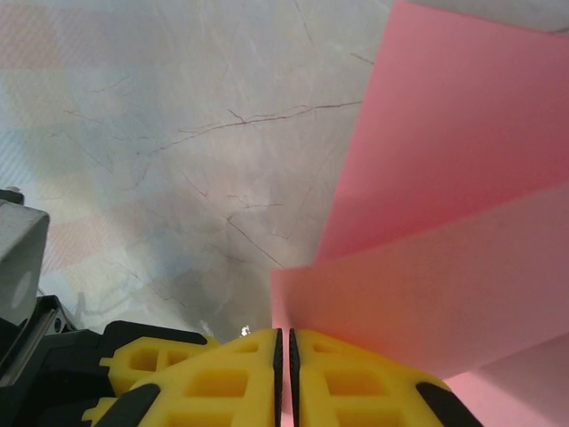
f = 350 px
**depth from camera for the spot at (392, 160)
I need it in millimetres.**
83 mm

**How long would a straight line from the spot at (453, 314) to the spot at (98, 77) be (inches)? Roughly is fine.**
7 in

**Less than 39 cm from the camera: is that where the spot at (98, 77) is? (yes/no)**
yes

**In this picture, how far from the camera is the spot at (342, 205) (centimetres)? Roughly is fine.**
10 cm

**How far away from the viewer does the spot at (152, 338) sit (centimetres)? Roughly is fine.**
14 cm

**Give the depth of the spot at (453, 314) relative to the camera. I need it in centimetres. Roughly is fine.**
7 cm

